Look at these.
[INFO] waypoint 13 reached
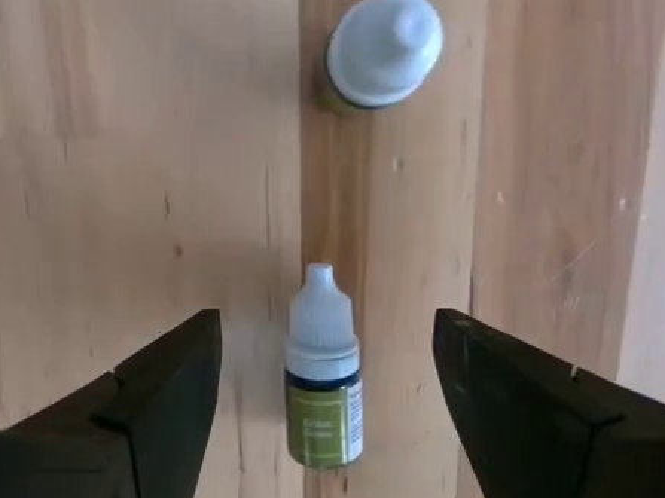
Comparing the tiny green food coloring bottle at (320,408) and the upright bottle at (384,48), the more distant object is the tiny green food coloring bottle.
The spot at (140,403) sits 2.5 in from the camera.
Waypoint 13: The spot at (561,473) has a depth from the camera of 2.7 in.
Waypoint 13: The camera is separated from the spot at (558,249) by 5.2 in.
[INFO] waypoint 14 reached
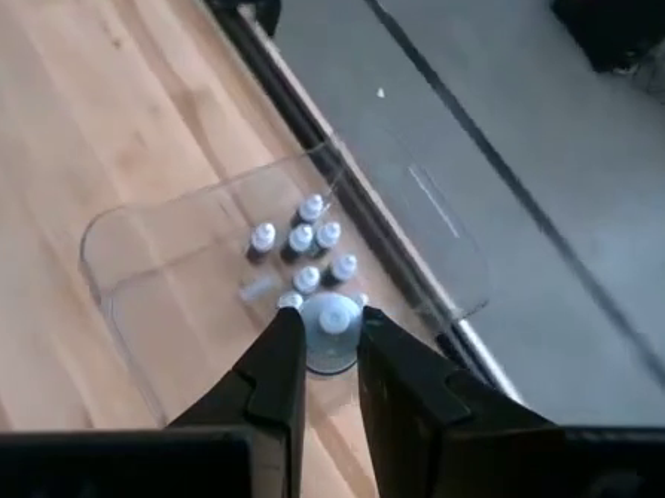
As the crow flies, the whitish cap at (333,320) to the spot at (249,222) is 13.1 in.
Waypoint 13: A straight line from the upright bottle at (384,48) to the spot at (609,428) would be 2.4 in long.
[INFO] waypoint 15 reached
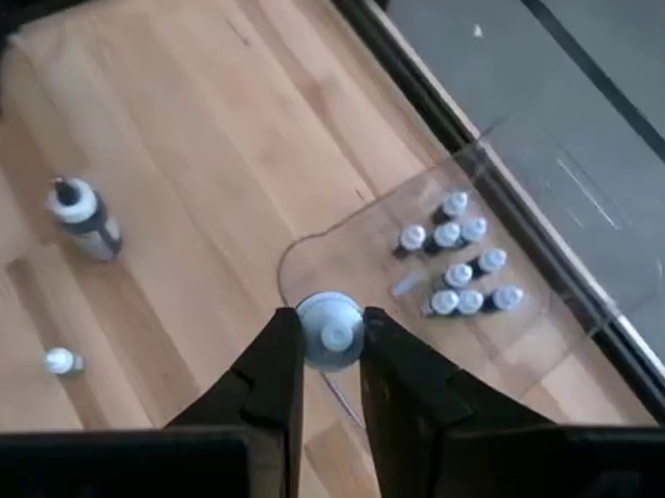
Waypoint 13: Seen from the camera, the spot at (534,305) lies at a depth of 5.3 in.
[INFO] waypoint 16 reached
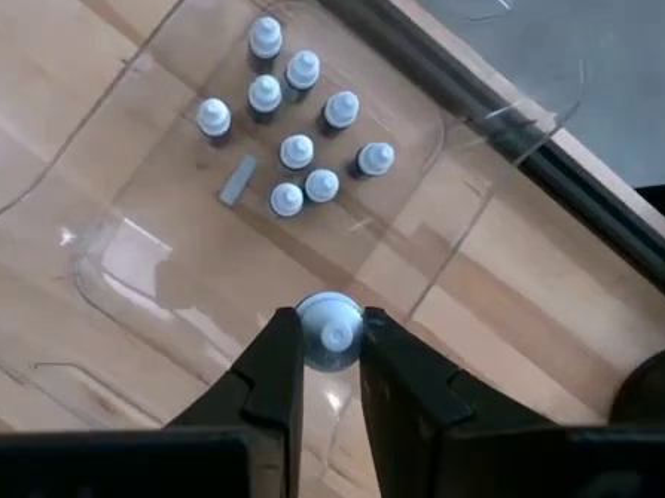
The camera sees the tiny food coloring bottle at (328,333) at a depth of 4.1 in.
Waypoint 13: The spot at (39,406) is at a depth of 4.7 in.
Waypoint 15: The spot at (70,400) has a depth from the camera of 13.8 in.
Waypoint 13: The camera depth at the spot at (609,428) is 2.4 in.
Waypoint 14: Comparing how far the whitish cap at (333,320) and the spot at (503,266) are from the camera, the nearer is the whitish cap at (333,320).
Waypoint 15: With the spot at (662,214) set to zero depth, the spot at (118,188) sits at -46.3 in.
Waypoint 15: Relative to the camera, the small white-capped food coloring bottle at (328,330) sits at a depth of 4.0 in.
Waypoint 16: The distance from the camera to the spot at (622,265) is 14.0 in.
